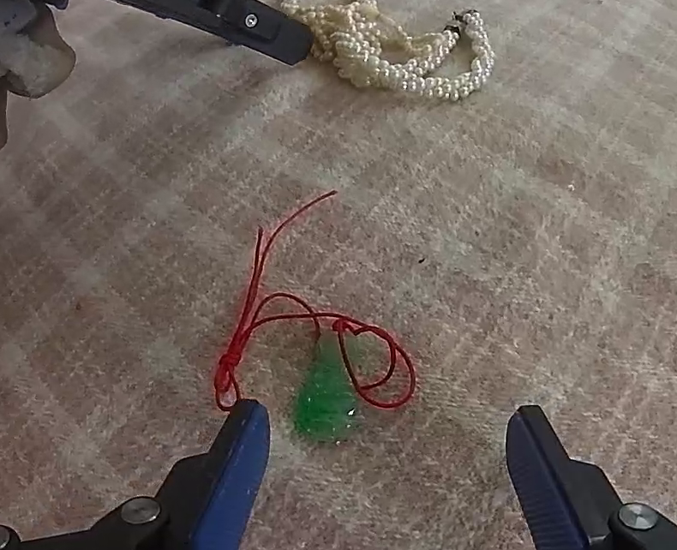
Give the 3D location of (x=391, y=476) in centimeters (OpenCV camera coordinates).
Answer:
(1.3, 5.1, 12.6)

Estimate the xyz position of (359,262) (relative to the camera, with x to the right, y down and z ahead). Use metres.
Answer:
(0.006, -0.004, 0.160)

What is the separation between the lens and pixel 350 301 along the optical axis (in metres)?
0.153

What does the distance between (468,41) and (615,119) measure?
75 mm

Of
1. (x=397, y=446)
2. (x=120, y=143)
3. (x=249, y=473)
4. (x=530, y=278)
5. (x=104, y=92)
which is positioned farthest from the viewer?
(x=104, y=92)

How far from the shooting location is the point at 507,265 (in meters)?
0.155

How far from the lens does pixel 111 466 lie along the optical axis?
133 millimetres

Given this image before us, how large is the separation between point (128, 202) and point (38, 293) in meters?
0.047

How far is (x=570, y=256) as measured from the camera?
154 millimetres

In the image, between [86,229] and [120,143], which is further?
[120,143]

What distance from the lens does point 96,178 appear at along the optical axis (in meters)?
0.192

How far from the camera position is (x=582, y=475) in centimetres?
7.8

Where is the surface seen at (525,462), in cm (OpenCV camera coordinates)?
(3.5, 3.6, 9.1)

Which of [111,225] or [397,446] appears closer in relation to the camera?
[397,446]

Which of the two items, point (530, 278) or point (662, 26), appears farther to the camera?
point (662, 26)

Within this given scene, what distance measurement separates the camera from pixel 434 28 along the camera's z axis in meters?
0.226

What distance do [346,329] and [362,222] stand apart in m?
0.038

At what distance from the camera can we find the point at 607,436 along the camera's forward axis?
0.124 m

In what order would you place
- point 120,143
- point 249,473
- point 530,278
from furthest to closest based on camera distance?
1. point 120,143
2. point 530,278
3. point 249,473

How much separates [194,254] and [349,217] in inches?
2.04

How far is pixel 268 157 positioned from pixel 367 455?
110mm

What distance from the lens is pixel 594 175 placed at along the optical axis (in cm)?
17.1

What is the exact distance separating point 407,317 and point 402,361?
0.045 feet
